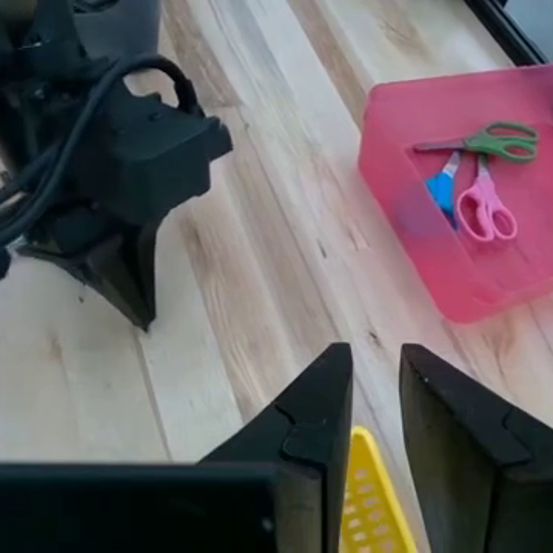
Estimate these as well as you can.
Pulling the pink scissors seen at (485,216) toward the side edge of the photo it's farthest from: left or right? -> left
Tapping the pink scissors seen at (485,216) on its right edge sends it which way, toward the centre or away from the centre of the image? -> toward the centre
